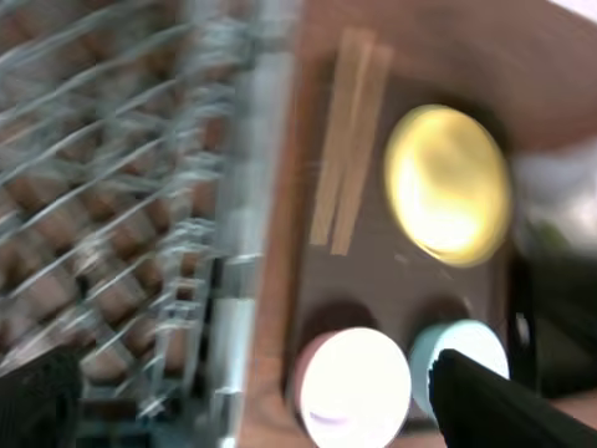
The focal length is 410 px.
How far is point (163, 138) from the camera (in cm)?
36.1
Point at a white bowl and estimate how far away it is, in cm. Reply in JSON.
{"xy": [352, 387], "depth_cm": 42.6}
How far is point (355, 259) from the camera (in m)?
0.444
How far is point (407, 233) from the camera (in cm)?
47.2
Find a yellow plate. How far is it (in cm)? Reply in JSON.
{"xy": [447, 179], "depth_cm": 50.1}
